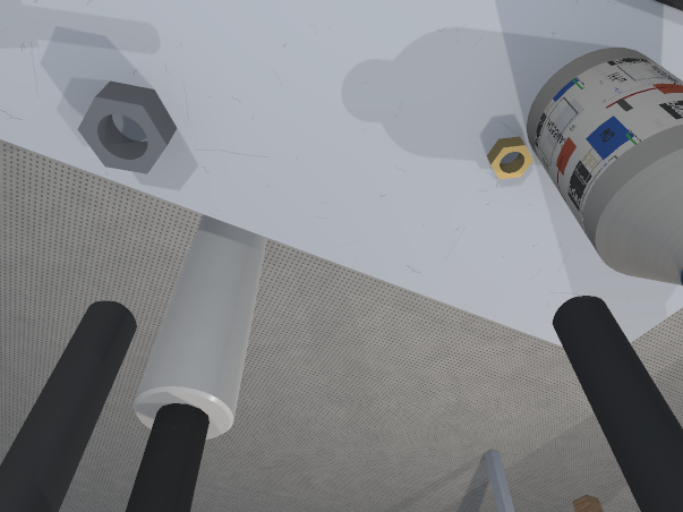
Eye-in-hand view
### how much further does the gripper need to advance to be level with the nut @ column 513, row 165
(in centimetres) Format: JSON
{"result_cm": 15.6}

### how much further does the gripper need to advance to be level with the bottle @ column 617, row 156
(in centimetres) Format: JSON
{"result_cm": 8.2}

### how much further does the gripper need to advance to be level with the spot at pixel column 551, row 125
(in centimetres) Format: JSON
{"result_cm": 13.2}

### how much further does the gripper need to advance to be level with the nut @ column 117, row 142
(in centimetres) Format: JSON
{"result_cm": 15.2}

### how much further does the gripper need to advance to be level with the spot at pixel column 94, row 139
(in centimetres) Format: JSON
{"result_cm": 14.1}

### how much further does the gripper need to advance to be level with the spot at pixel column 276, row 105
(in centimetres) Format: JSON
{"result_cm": 16.1}

